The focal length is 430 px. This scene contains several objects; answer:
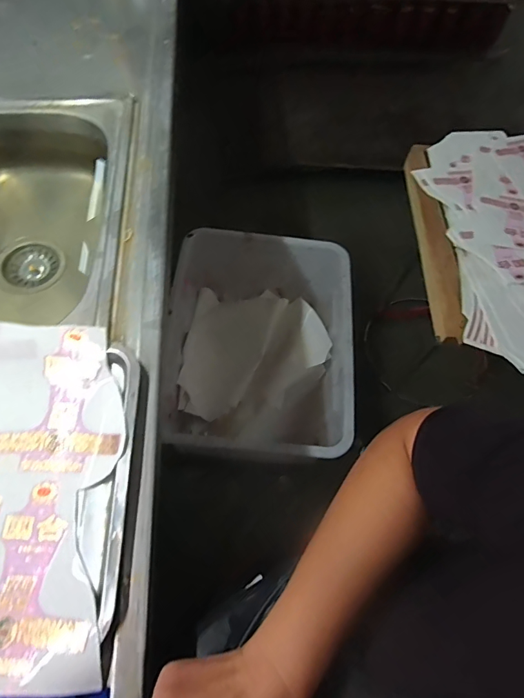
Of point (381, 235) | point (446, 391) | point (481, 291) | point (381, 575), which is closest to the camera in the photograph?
point (381, 575)

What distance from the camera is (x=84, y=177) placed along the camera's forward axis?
704 millimetres

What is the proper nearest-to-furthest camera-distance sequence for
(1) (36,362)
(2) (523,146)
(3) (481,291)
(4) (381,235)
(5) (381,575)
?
(5) (381,575)
(1) (36,362)
(3) (481,291)
(2) (523,146)
(4) (381,235)

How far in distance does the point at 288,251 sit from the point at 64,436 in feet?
2.821

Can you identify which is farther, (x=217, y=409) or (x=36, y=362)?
(x=217, y=409)

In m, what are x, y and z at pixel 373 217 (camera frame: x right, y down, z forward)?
(0.433, -0.511, 1.663)

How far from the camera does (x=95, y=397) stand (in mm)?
441

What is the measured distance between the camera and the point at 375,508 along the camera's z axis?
1.126ft

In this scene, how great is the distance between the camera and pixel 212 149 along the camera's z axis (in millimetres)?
1756

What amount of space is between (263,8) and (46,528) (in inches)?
89.37

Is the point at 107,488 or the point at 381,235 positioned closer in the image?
the point at 107,488

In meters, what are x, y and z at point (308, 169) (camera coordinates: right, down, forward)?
(0.185, -0.712, 1.693)

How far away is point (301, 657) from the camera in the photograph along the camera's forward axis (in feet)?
0.947

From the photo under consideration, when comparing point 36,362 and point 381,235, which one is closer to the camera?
point 36,362

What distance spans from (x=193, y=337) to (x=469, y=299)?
0.689 meters

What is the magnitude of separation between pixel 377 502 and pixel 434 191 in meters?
0.767

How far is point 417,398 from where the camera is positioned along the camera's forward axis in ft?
3.907

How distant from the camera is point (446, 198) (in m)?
0.889

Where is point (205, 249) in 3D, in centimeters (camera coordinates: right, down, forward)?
(-15.3, -26.9, 115.5)

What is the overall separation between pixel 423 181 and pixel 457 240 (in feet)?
0.561

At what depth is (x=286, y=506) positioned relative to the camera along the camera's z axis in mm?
1114

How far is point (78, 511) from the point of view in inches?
15.42

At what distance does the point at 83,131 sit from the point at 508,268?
2.566 ft
